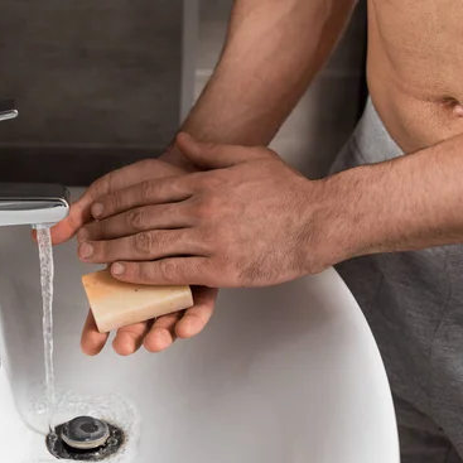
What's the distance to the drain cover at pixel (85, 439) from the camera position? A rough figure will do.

111 cm

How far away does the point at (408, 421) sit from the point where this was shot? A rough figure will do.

148 cm

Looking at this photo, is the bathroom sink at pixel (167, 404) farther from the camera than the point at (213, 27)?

no

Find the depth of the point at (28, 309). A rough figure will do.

124 cm

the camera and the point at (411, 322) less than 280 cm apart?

yes

